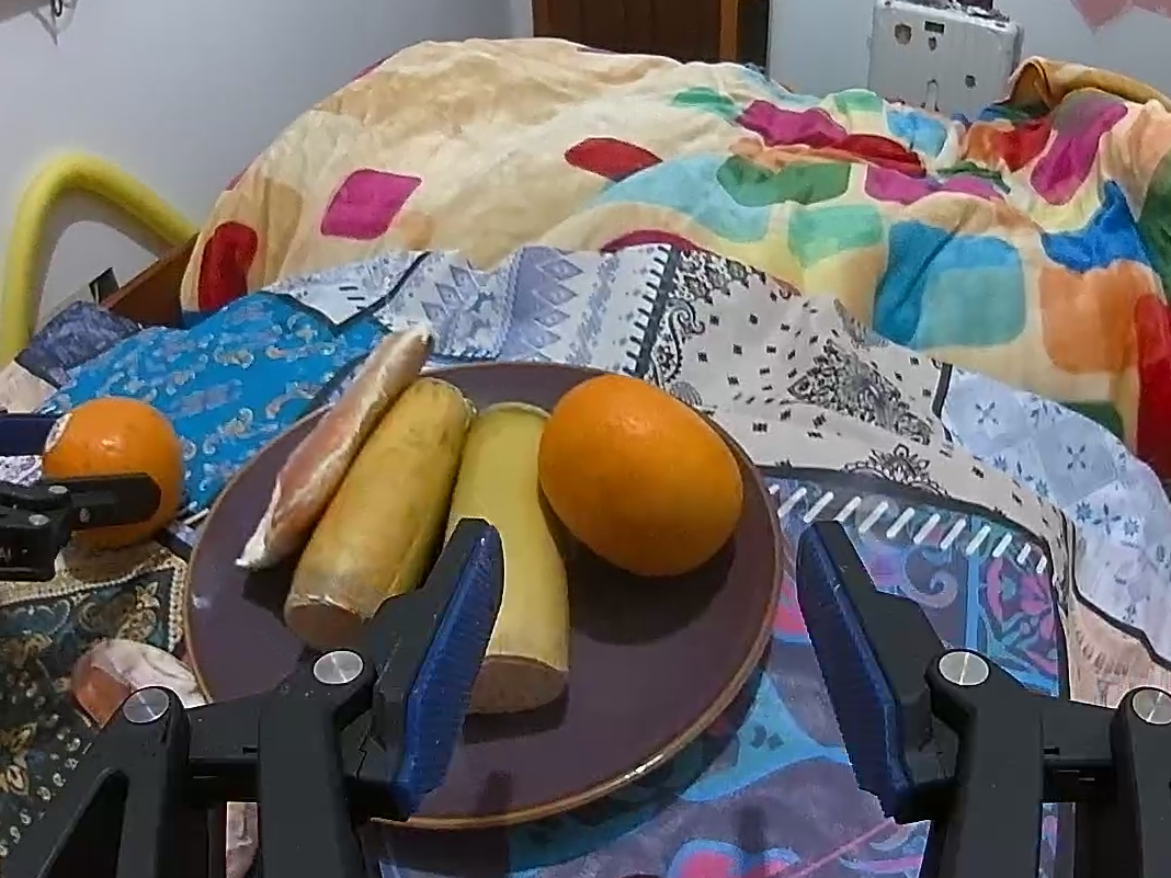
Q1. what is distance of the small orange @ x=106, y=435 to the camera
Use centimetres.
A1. around 19.9 centimetres

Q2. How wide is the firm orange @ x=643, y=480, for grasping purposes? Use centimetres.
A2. around 6.1 centimetres

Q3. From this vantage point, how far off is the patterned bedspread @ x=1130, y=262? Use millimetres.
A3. around 444 millimetres

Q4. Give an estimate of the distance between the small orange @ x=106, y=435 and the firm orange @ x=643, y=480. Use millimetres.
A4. around 207 millimetres

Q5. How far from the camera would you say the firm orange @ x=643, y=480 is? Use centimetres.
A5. around 17.7 centimetres

